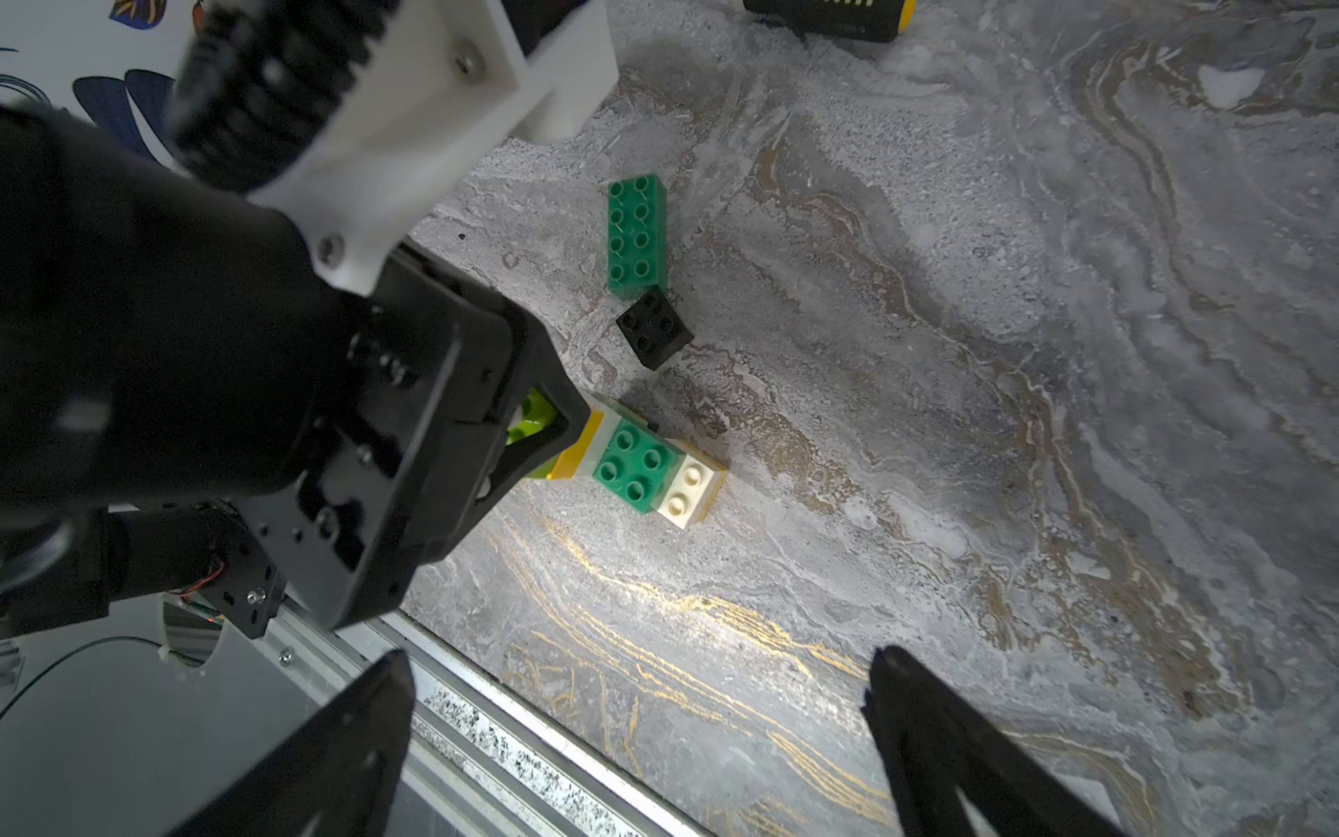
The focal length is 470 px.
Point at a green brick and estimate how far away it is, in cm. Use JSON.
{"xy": [639, 242], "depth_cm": 27.8}
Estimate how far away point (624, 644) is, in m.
0.276
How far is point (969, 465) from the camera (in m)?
0.226
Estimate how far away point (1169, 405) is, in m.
0.203
